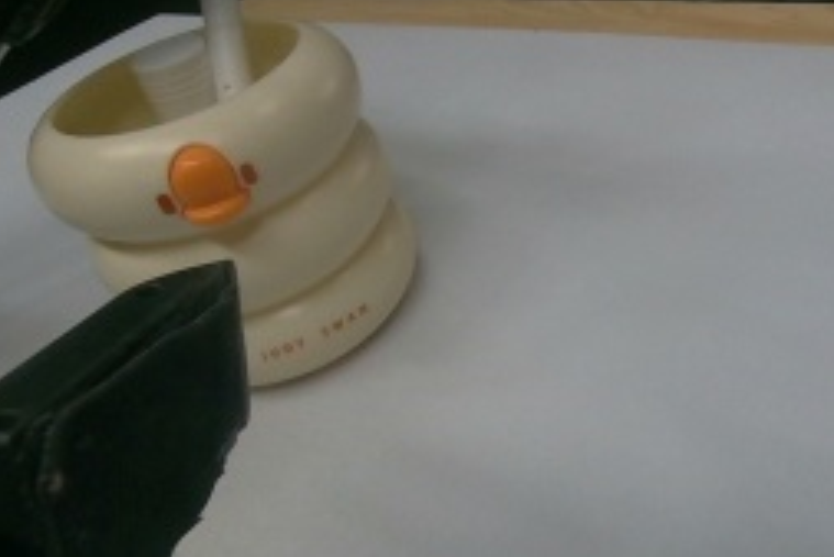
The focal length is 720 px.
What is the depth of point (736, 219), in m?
0.27
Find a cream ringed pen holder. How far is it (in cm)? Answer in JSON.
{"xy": [245, 182], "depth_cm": 19.5}
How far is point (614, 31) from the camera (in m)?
0.47
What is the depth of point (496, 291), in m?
0.26
